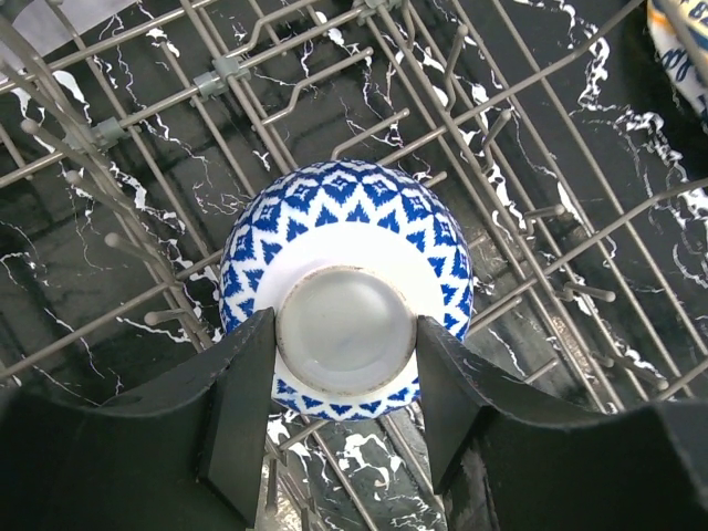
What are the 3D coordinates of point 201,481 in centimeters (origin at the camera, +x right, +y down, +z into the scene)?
(-2.4, 3.4, 6.8)

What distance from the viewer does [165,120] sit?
27.6 cm

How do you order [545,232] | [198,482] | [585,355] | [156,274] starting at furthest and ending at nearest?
[545,232] → [585,355] → [156,274] → [198,482]

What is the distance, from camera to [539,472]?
0.055 m

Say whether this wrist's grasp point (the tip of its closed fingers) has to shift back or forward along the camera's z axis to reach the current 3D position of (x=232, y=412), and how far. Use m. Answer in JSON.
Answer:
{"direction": "back", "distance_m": 0.065}

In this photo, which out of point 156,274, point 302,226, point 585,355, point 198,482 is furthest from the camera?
point 585,355

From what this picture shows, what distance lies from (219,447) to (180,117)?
0.840 ft

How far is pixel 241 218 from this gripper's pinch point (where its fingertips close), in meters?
0.061

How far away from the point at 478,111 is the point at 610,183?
12.9cm

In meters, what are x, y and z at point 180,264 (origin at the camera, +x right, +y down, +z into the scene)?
(-0.110, -0.003, 0.270)

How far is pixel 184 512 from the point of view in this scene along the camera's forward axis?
2.60 inches

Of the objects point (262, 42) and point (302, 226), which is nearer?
point (302, 226)

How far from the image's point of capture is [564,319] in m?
0.274

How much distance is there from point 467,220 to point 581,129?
0.116 metres

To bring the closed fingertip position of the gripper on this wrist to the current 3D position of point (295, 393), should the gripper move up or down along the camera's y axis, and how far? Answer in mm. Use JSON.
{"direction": "down", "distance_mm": 28}

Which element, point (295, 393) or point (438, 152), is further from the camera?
point (438, 152)

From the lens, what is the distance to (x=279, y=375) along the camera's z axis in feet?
0.527

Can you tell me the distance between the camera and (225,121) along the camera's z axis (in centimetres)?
28.1

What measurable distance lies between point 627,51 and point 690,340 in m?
0.224

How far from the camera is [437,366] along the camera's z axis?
0.347 feet

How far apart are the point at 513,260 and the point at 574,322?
0.213 feet

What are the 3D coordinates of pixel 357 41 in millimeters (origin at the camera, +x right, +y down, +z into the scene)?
(2, -158, 298)

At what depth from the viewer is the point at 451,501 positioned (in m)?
0.093

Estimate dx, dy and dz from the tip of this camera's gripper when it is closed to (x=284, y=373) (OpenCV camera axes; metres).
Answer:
(-0.024, 0.019, 0.010)

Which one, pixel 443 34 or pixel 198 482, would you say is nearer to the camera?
pixel 198 482

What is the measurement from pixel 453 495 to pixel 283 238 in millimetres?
96

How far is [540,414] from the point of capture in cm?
6.7
